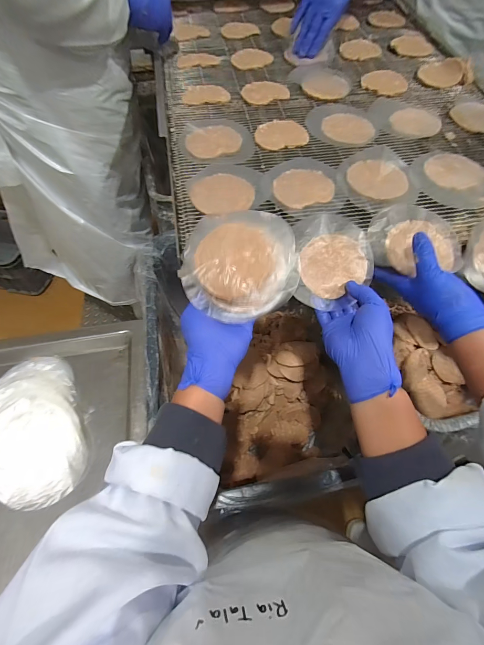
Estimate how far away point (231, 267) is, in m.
0.332
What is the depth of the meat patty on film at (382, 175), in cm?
43.9
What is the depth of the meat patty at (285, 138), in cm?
49.3
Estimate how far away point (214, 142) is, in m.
0.480
